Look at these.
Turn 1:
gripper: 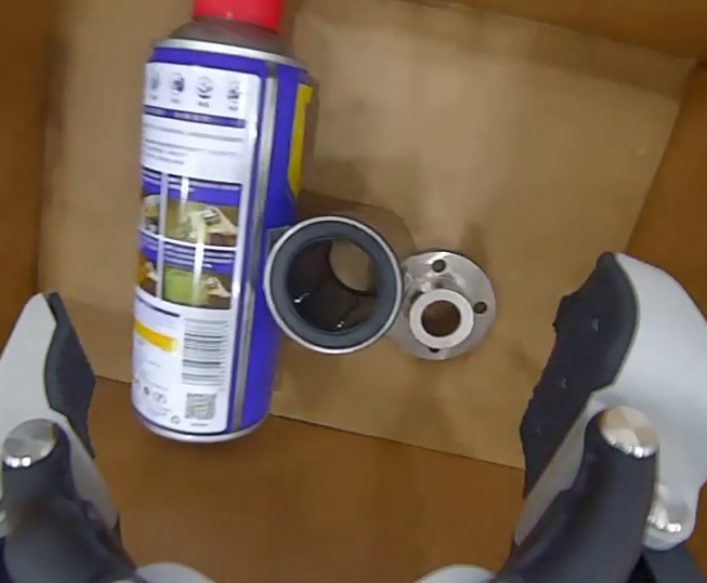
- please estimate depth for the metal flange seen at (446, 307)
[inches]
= 9.7
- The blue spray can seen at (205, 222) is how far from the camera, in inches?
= 7.0
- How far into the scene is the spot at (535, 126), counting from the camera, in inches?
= 9.1
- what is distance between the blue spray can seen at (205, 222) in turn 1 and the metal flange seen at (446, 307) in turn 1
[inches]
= 4.7
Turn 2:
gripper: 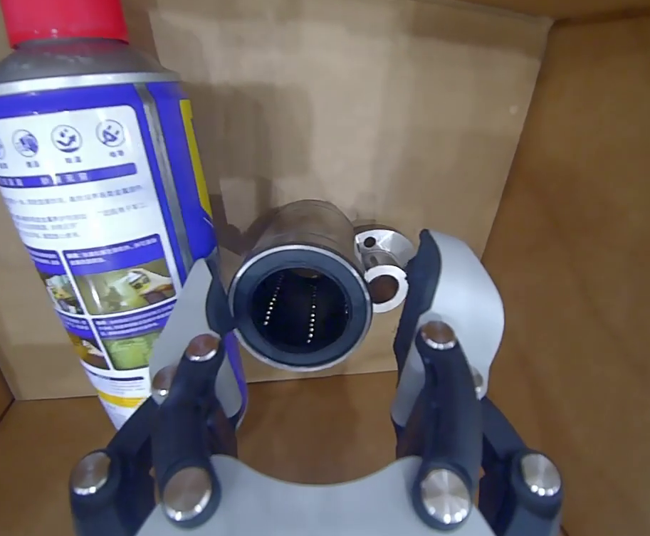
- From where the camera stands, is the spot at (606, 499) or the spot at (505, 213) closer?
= spot at (606, 499)
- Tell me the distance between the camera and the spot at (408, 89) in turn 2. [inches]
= 6.0
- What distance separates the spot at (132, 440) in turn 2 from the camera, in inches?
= 3.1
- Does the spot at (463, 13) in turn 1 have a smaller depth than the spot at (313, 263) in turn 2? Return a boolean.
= False
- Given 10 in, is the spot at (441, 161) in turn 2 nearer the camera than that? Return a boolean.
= True
